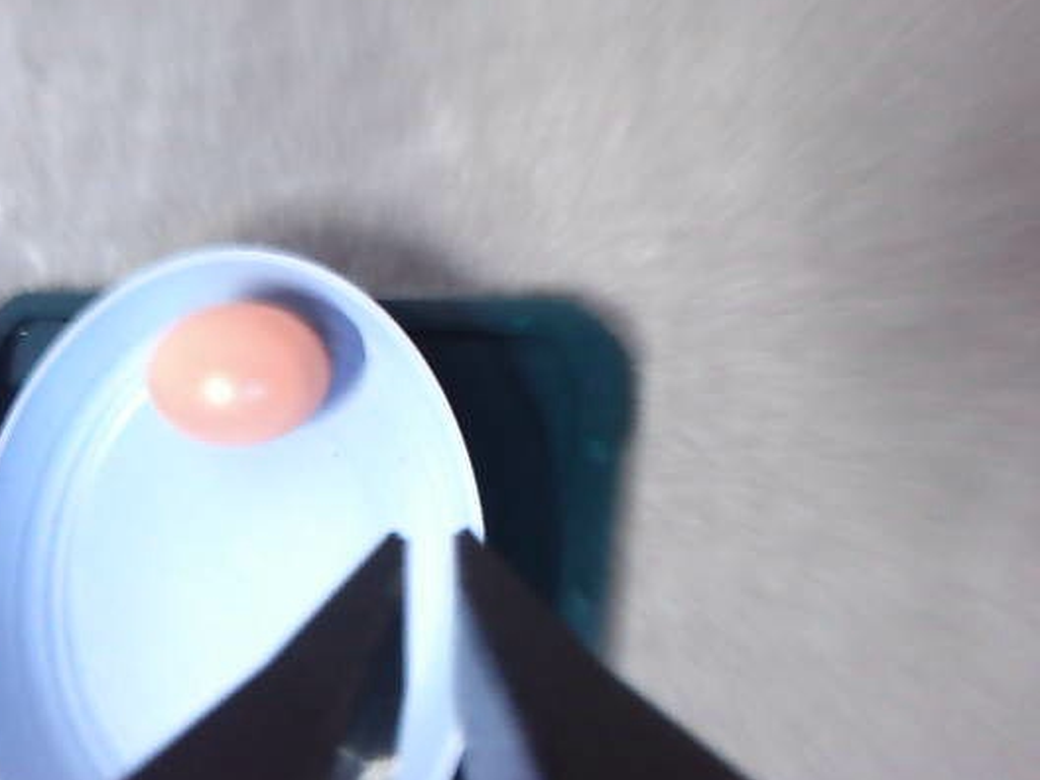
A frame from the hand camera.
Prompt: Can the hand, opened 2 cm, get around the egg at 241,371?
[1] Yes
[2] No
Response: [2]

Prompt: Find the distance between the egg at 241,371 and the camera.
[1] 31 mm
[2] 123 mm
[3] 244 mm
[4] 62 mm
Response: [3]

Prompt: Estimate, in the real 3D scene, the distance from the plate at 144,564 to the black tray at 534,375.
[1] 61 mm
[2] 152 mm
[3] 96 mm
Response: [2]

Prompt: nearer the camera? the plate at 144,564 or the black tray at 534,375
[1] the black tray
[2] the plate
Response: [1]

